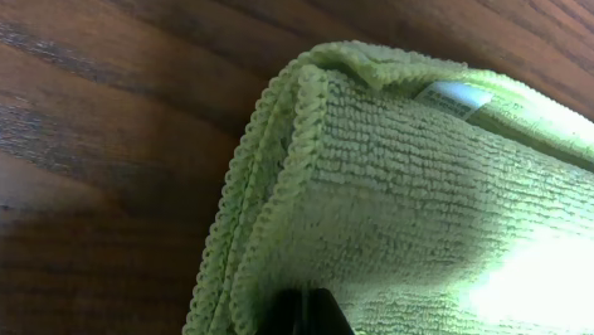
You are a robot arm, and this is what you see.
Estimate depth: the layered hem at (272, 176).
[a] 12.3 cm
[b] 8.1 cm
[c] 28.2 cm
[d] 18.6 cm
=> [b]
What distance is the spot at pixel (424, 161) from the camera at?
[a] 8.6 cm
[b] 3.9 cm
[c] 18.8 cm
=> [a]
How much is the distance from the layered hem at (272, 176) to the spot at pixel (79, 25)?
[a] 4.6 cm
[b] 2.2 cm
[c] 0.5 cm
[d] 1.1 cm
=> [a]
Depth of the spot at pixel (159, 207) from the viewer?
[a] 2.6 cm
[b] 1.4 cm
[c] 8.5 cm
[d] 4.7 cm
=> [c]
